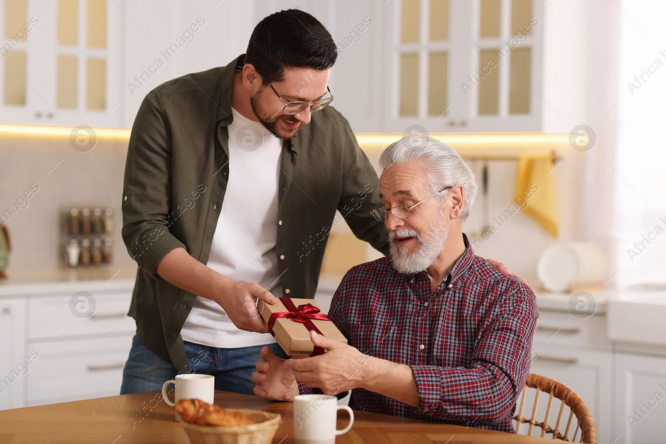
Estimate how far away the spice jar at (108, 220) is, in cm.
384.8
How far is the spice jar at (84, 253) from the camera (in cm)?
375.0
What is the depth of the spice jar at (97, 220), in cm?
380.1
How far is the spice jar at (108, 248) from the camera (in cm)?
383.8
